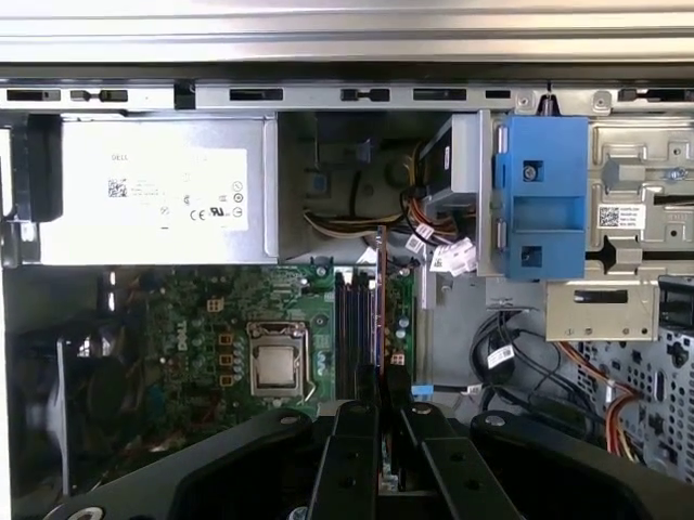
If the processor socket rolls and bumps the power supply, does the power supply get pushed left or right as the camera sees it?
Left
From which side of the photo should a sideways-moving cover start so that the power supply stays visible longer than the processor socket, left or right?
Right
